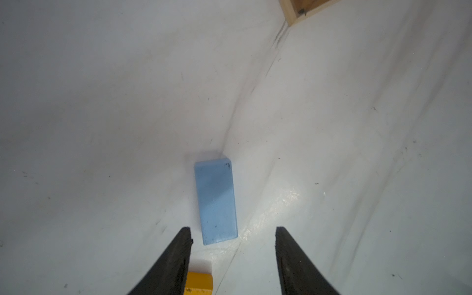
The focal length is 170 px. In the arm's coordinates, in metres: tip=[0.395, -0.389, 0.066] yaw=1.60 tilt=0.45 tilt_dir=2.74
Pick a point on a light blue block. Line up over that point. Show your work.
Light blue block: pixel (216, 202)
Going straight down, the gripper lands at: (225, 209)
Gap right in the picture ~ -0.007 m
Gap up in the picture ~ 0.006 m
Picture right, in the arm's axes = (cos(yaw), sin(yaw)) = (cos(1.60), sin(1.60)) = (-0.029, 1.000)
Picture up, in the arm's axes = (-sin(yaw), cos(yaw)) = (-1.000, -0.029)
Move = gap right * picture right + gap up * picture up = -0.007 * (-0.029, 1.000) + 0.006 * (-1.000, -0.029) = (-0.006, -0.007) m
Target = tip + move = (0.395, -0.389) + (-0.006, -0.007) = (0.389, -0.396) m
Distance to move = sqrt((-0.006)**2 + (-0.007)**2) = 0.009 m
Lined up before moving (within 0.02 m)? 0.009 < 0.02, so yes
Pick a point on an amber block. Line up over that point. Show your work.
Amber block: pixel (199, 283)
Going straight down, the gripper lands at: (225, 209)
Gap right in the picture ~ -0.022 m
Gap up in the picture ~ -0.060 m
Picture right, in the arm's axes = (cos(yaw), sin(yaw)) = (cos(1.60), sin(1.60)) = (-0.029, 1.000)
Picture up, in the arm's axes = (-sin(yaw), cos(yaw)) = (-1.000, -0.029)
Move = gap right * picture right + gap up * picture up = -0.022 * (-0.029, 1.000) + (-0.060) * (-1.000, -0.029) = (0.061, -0.020) m
Target = tip + move = (0.395, -0.389) + (0.061, -0.020) = (0.456, -0.409) m
Distance to move = sqrt(0.061**2 + (-0.020)**2) = 0.064 m
Lined up before moving (within 0.02 m)? 0.064 >= 0.02, so no
